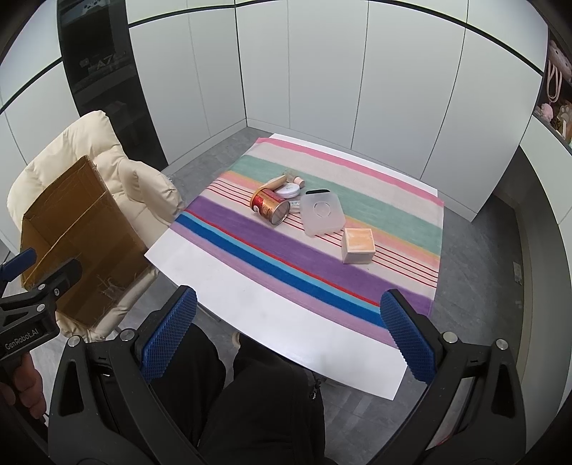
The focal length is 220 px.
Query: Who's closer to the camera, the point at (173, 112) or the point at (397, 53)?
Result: the point at (397, 53)
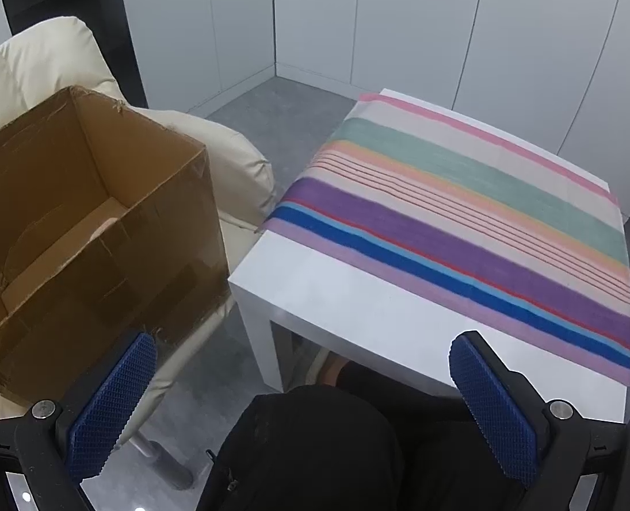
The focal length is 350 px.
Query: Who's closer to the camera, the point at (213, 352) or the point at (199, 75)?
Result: the point at (213, 352)
